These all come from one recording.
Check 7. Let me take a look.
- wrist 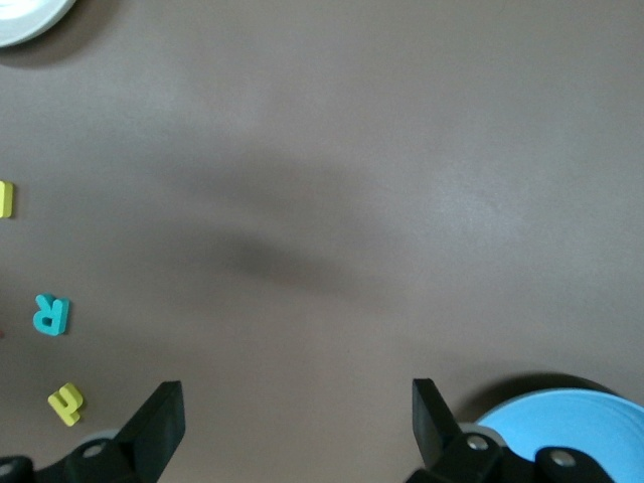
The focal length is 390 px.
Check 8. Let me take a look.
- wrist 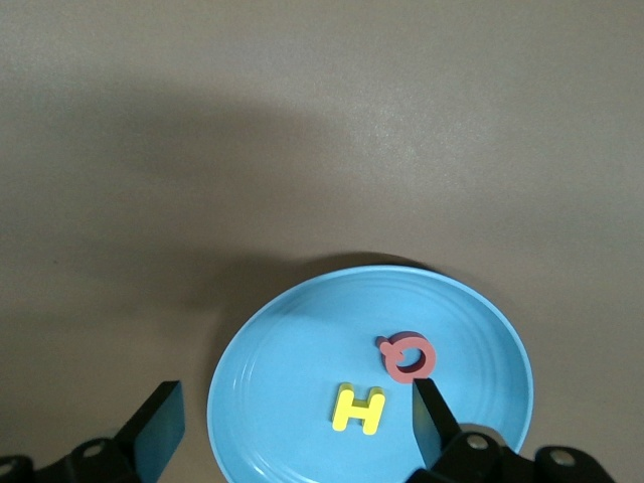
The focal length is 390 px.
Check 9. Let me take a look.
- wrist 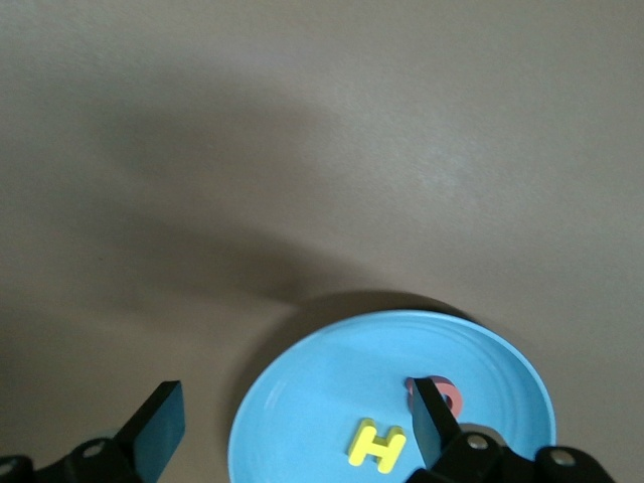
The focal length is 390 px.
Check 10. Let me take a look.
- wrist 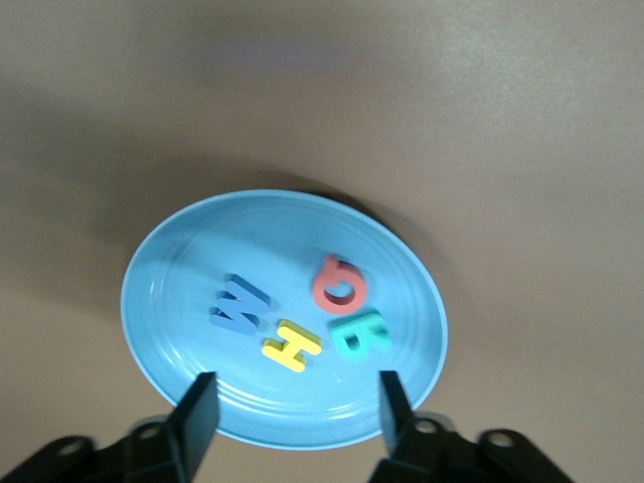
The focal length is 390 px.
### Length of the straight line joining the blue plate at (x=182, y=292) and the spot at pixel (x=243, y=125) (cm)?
11.4 cm

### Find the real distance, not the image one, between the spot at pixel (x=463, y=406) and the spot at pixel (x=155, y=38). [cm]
29.8 cm

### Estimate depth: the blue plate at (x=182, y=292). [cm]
24.8 cm

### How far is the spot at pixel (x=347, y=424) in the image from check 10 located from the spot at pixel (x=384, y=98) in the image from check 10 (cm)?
21.7 cm

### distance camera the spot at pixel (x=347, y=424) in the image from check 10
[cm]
27.4 cm

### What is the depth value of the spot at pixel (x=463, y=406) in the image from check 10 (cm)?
27.9 cm

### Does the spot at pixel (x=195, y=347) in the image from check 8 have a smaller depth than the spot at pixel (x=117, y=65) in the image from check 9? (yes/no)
no

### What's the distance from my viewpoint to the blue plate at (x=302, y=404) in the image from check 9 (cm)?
24.2 cm

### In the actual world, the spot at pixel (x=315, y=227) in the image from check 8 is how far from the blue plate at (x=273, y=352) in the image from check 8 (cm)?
8.1 cm

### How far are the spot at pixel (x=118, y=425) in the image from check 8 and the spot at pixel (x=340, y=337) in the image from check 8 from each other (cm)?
15.8 cm

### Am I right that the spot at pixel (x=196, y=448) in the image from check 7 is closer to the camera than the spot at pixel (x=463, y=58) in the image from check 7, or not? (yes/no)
no

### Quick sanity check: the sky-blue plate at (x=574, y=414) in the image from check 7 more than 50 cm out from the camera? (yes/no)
no

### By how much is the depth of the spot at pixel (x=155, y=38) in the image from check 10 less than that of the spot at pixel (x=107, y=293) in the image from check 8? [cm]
4.1 cm

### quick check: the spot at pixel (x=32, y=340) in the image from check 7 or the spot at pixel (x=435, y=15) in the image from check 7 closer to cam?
the spot at pixel (x=435, y=15) in the image from check 7

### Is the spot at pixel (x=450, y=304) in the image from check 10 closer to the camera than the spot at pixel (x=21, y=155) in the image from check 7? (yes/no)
yes

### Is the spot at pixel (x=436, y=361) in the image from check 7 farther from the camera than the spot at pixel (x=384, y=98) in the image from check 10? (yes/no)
yes

